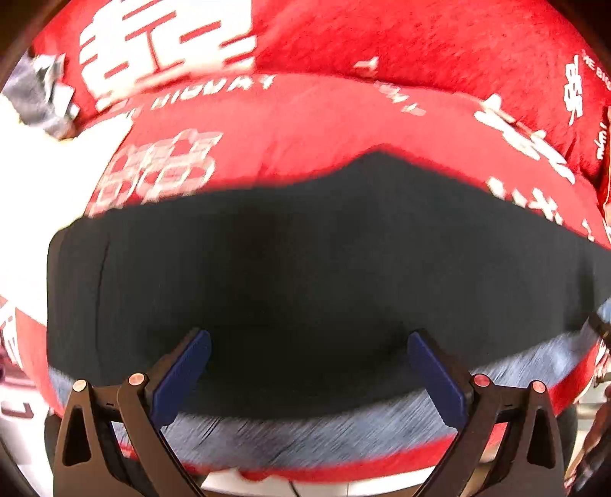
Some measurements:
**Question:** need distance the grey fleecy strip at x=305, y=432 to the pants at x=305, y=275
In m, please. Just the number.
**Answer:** 0.092

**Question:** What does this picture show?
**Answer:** A dark piece of fabric with a grey band along its lower edge lies on red cloth printed with white characters and patterns, with two dark gripper fingers at the bottom of the view.

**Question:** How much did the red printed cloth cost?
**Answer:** The photo can't tell us what it cost.

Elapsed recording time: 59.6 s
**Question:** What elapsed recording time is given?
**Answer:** The elapsed recording time is 59.6 s.

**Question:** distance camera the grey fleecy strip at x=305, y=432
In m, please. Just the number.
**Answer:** 0.107

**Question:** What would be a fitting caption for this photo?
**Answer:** A gripper reaches toward dark fabric spread on a red patterned cloth.

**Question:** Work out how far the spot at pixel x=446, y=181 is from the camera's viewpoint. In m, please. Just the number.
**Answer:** 0.152

